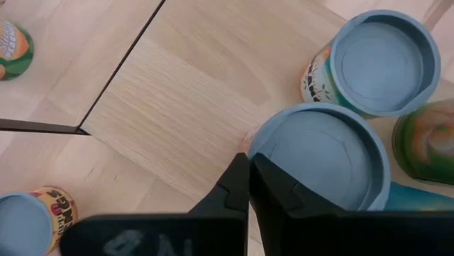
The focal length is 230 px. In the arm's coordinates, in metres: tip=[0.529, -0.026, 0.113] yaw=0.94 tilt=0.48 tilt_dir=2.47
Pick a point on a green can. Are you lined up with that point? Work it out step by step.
Green can: pixel (16, 42)
Where the gripper would land: (237, 162)
Error right in the image ≈ -0.207 m
Error up in the image ≈ 0.110 m
Image right, in the arm's axes = (cos(yaw), sin(yaw)) = (cos(0.94), sin(0.94)) = (0.590, 0.808)
Image up, in the arm's axes = (-sin(yaw), cos(yaw)) = (-0.808, 0.590)
Move = error right × image right + error up × image up = -0.207 × (0.590, 0.808) + 0.110 × (-0.808, 0.590) = (-0.211, -0.102) m
Goal = tip + move = (0.529, -0.026) + (-0.211, -0.102) = (0.318, -0.128) m
Distance to move = √((-0.211)² + (-0.102)²) = 0.234 m
Lined up (within 0.02 m)? 0.234 ≥ 0.02, so no
